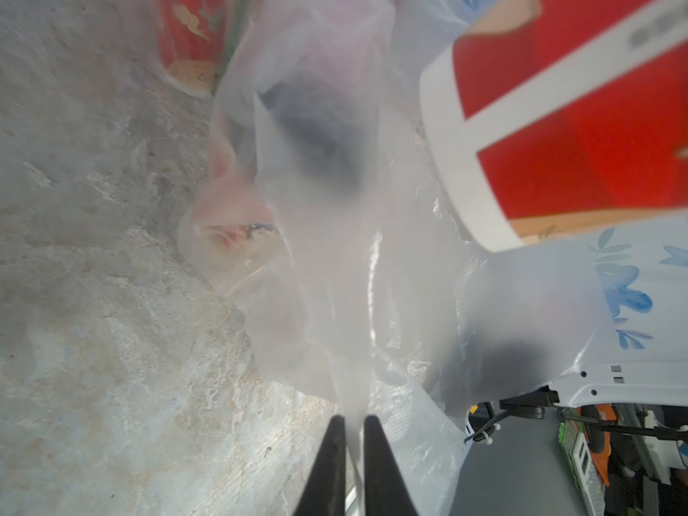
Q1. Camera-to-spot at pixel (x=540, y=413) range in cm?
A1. The distance between the camera and the spot at pixel (x=540, y=413) comes out to 34.1 cm.

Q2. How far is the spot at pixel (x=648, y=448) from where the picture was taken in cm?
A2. The distance between the camera and the spot at pixel (x=648, y=448) comes out to 87.3 cm.

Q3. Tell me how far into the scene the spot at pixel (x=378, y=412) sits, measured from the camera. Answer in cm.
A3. The spot at pixel (x=378, y=412) has a depth from the camera of 12.0 cm.

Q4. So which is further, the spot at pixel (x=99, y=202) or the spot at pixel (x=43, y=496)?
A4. Of the spot at pixel (x=99, y=202) and the spot at pixel (x=43, y=496), the camera is farther from the spot at pixel (x=99, y=202).

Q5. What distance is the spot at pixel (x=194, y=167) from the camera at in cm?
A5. Relative to the camera, the spot at pixel (x=194, y=167) sits at a depth of 30.5 cm.

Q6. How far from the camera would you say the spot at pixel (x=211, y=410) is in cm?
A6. The z-distance from the camera to the spot at pixel (x=211, y=410) is 26.1 cm.

